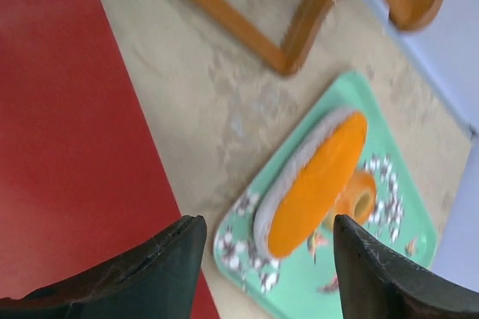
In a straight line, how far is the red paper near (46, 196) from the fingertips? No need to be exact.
approx. 159 mm
